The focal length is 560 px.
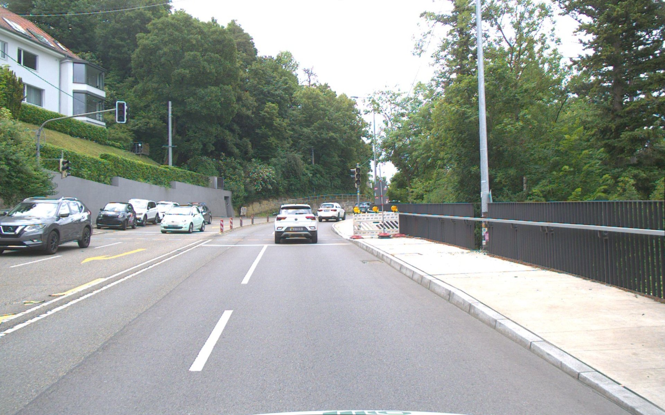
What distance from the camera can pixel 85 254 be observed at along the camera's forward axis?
17474mm

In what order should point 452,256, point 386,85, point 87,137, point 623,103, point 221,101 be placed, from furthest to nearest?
point 221,101 → point 87,137 → point 386,85 → point 623,103 → point 452,256

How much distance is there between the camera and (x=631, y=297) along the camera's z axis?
8.01 meters

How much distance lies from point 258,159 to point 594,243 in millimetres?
68169

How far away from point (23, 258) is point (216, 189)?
43792 millimetres

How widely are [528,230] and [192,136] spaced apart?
5200 centimetres

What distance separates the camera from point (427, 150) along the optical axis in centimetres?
3973

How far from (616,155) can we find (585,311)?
16810 mm

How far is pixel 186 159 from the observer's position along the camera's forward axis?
72.0 meters

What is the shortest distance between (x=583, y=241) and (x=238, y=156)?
6238cm

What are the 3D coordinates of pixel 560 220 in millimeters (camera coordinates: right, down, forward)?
(4396, 310, 11028)

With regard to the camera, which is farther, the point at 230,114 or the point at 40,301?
the point at 230,114

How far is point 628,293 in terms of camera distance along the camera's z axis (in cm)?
834

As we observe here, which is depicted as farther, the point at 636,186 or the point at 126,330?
the point at 636,186

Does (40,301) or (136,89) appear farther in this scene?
(136,89)

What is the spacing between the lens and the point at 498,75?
2139 centimetres

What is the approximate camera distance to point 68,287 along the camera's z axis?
1071cm

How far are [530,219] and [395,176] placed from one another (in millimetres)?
33908

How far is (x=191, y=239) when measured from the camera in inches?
997

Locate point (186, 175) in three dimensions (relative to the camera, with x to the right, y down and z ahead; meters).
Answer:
(-14.75, -2.67, 54.55)

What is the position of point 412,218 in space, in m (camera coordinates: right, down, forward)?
(3.25, 0.60, 24.36)

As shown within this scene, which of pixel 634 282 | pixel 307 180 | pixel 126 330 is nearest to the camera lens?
pixel 126 330

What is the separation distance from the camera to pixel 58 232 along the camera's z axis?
1747 cm
